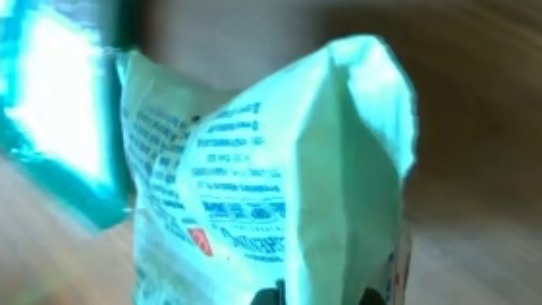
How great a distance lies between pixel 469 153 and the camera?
147 millimetres

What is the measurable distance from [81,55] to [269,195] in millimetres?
155

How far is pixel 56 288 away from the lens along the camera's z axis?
1.132 ft

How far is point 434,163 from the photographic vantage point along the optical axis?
0.155 meters

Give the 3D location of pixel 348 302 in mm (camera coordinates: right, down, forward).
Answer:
(10, 19, 83)

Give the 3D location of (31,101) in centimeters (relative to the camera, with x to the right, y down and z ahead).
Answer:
(-10.0, -2.2, 27.2)

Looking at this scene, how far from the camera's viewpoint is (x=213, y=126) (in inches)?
4.59

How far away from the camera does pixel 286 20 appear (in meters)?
0.177

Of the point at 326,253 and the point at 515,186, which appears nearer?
the point at 326,253

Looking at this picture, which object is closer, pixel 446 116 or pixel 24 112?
pixel 446 116

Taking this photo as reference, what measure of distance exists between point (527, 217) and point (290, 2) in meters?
0.085

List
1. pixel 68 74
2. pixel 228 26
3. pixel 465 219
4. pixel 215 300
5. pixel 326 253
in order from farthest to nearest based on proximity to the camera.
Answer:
pixel 68 74
pixel 228 26
pixel 465 219
pixel 215 300
pixel 326 253

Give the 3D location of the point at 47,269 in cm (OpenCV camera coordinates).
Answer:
(-11.7, 6.1, 34.8)

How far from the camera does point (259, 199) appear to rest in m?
0.101

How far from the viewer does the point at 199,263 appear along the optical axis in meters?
0.136

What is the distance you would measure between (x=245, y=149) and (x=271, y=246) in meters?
0.016

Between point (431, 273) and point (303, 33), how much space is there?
0.073 m

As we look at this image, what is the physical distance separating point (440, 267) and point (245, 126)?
0.276 ft

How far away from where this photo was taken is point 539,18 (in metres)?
0.126

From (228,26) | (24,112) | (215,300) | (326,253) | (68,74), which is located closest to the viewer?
(326,253)

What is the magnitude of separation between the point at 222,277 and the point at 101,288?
0.643 ft

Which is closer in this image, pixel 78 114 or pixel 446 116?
pixel 446 116

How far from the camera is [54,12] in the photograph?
242 millimetres
